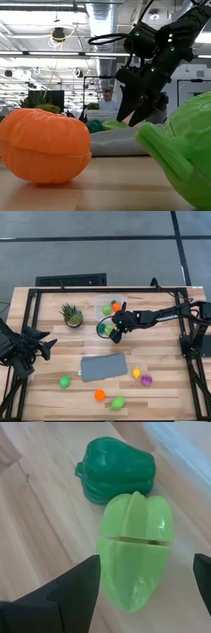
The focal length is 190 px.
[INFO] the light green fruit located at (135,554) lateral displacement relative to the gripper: 0.8cm to the left.
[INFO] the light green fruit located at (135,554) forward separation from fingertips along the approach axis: 0.5cm.
